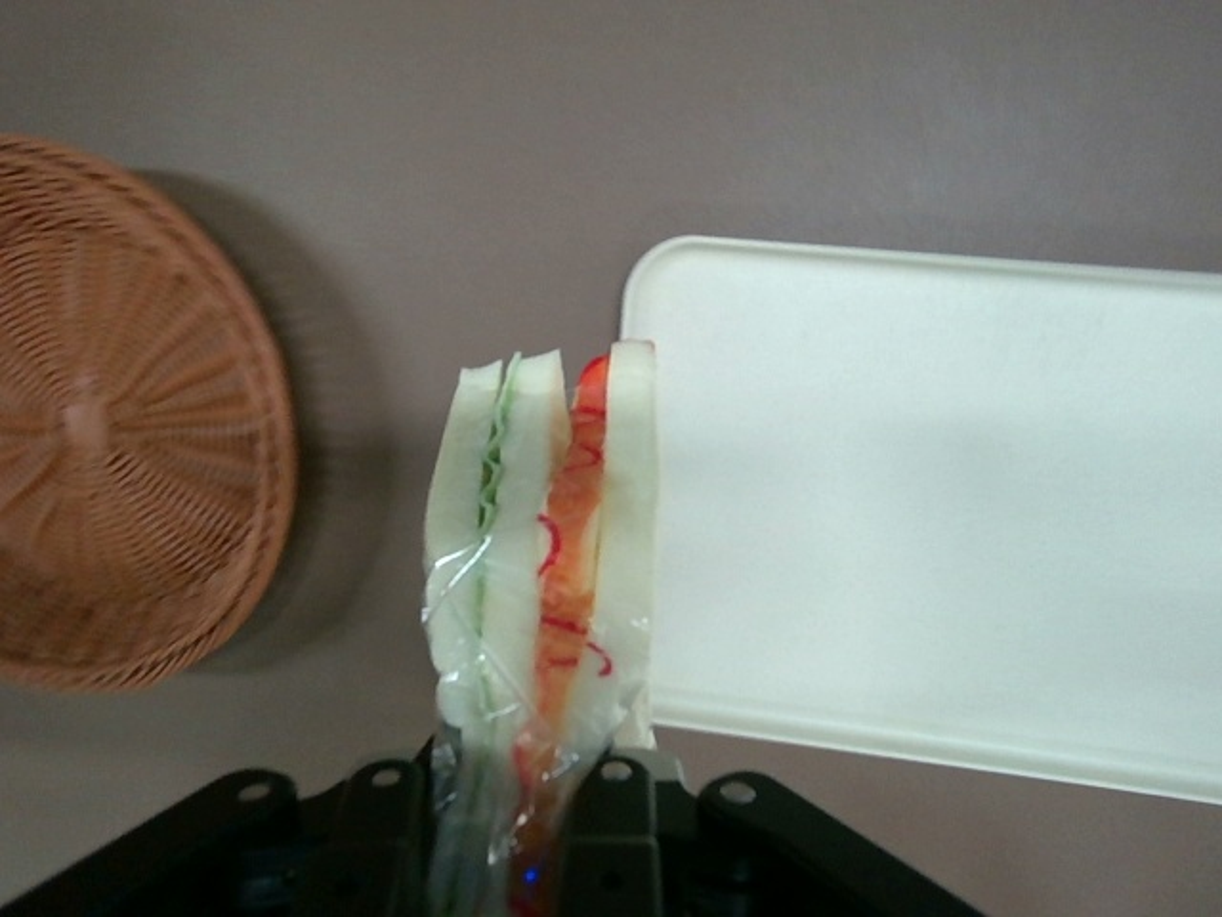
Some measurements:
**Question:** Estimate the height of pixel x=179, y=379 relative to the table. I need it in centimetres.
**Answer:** 1.5 cm

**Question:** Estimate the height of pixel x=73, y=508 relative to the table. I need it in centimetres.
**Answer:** 1.8 cm

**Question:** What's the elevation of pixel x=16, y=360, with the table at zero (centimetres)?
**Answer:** 1.6 cm

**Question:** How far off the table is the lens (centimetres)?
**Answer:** 38.9 cm

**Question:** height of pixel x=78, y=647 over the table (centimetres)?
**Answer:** 3.5 cm

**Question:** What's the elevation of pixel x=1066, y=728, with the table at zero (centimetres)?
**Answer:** 0.0 cm

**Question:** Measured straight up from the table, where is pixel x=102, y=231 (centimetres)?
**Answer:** 1.7 cm

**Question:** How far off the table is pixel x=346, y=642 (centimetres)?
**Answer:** 0.0 cm

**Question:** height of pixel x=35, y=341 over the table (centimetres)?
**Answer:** 1.5 cm

